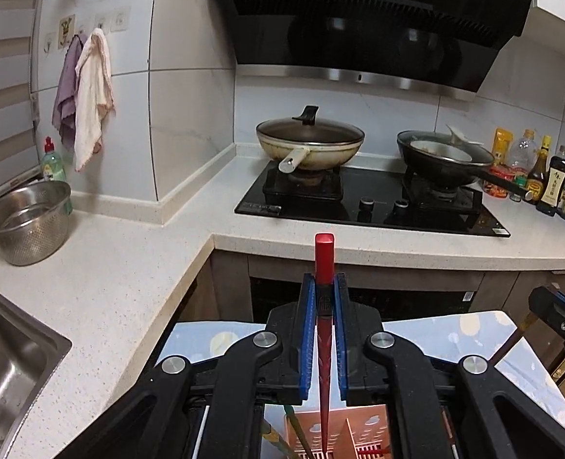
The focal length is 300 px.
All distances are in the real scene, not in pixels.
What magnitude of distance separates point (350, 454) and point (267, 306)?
547mm

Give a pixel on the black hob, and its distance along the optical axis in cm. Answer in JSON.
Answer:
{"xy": [371, 204], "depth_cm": 73.1}

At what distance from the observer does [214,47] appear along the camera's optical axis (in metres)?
0.796

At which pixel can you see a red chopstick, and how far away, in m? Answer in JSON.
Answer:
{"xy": [324, 262], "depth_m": 0.111}

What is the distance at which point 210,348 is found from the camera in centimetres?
45.4

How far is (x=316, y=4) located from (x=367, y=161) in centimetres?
61.7

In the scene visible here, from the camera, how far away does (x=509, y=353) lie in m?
0.407

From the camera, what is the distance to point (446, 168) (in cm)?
70.9

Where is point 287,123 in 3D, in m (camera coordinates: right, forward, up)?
(0.011, 0.819, 0.302)

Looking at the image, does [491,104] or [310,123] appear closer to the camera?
[310,123]

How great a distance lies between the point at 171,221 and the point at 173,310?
0.887ft

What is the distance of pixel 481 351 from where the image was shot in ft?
1.395

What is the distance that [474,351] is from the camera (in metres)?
0.429

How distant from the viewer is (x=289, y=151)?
74.8 cm

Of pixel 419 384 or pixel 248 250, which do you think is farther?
pixel 248 250

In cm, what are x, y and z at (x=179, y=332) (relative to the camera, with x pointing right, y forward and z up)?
(-18.4, 47.9, -18.1)

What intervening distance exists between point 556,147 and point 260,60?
4.393 ft

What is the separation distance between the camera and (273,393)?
2.75 inches

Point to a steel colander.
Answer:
(29, 221)
